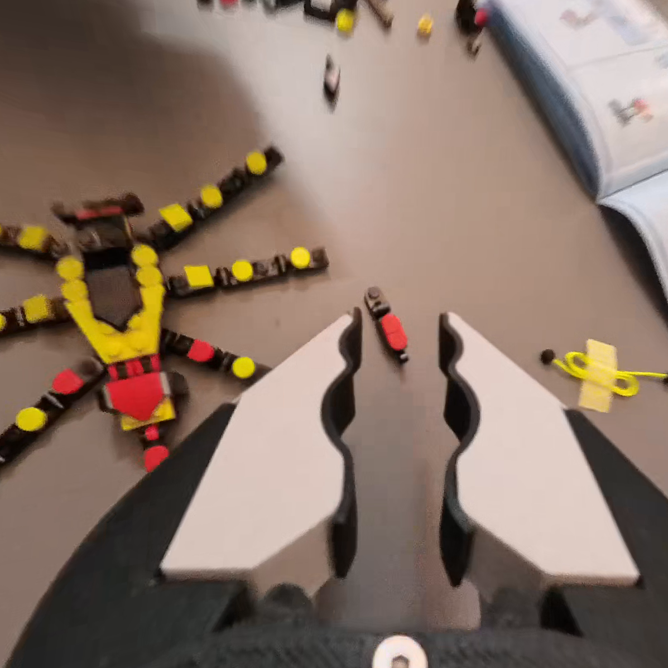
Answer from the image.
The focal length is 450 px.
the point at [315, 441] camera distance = 3.3 inches
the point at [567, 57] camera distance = 9.0 inches
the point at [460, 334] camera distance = 4.5 inches
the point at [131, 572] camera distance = 2.6 inches
